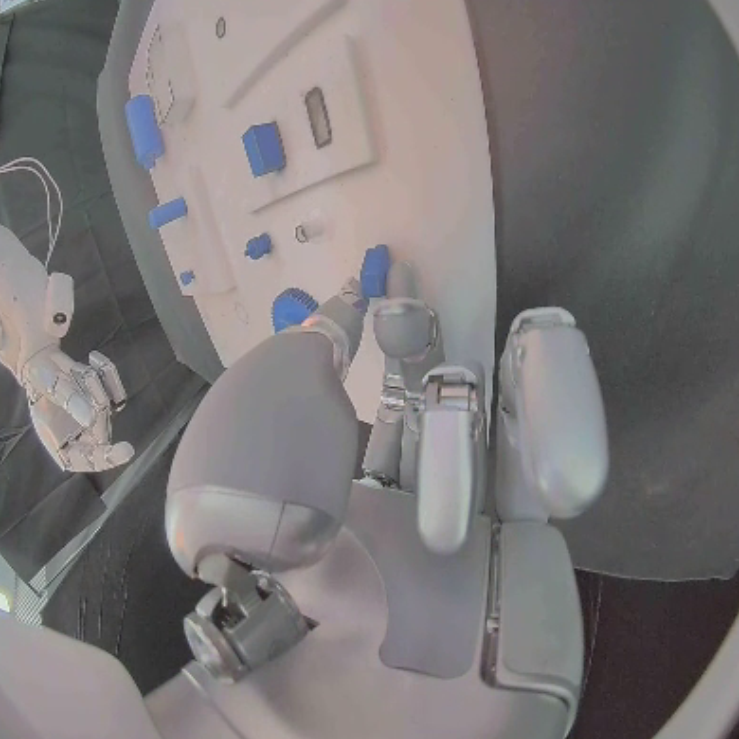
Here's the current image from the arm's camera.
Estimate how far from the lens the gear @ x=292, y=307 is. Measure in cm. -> 18.0 cm from the camera.
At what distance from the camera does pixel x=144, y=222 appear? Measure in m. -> It's 0.314 m away.
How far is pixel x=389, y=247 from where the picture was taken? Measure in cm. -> Looks like 13.2 cm.
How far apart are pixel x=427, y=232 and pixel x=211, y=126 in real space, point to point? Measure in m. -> About 0.183 m apart.
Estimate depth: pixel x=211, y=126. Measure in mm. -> 141 mm.
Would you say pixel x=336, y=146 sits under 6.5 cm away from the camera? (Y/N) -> N.
